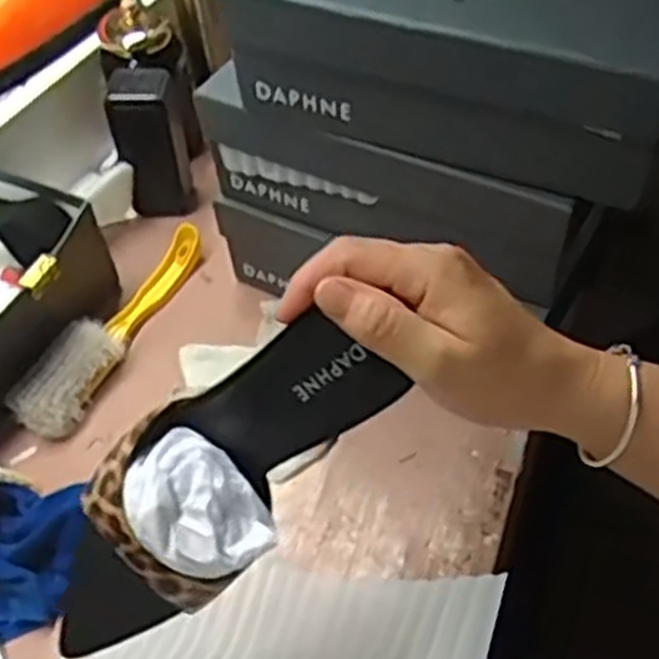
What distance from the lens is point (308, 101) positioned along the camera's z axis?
626 mm

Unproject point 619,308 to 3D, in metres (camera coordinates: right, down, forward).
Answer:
(0.358, -0.026, 1.077)

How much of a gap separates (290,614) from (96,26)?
0.558 m

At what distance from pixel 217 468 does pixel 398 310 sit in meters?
0.126

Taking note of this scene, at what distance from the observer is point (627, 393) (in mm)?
371

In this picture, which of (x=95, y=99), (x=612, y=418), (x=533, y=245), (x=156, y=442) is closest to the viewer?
(x=612, y=418)

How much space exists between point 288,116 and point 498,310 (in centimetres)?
33.1

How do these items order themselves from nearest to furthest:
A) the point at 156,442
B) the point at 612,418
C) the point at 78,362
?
the point at 612,418
the point at 156,442
the point at 78,362

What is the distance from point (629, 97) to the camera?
50.8 centimetres

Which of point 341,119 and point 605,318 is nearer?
point 341,119

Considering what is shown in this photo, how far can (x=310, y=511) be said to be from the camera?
666mm

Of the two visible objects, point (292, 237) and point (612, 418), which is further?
point (292, 237)

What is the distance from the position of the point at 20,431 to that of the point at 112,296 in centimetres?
15.3

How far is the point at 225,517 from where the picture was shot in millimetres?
417

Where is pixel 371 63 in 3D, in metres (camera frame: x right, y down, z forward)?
(0.027, -0.167, 0.576)

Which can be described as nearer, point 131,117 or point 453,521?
point 453,521

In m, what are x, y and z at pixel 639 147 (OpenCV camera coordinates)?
(0.186, -0.109, 0.530)

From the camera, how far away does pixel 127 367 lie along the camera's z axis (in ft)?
2.538

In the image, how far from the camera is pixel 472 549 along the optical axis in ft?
2.048

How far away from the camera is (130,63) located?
860 mm

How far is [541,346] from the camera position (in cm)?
36.1

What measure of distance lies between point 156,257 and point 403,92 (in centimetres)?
37.0

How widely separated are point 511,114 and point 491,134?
0.022 metres
